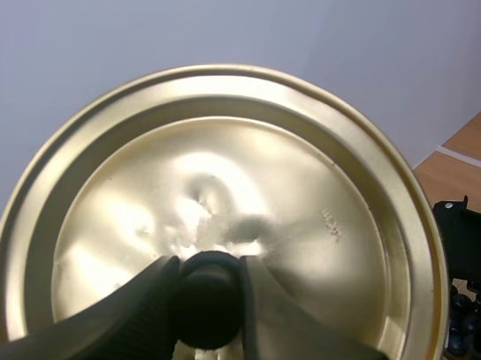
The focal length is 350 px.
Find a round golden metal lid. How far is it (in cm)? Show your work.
Pixel: (241, 161)
Edges: (14, 192), (440, 243)
Span in pixels = √((440 − 14)² + (243 − 192)²) = 429 px
Physical span ≈ 16.9 cm
Depth = focal length × physical span ÷ span in pixels = 350 × 16.9 ÷ 429 = 13.8 cm
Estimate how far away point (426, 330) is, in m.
0.129
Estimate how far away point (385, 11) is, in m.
0.440
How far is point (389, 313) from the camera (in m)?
0.138
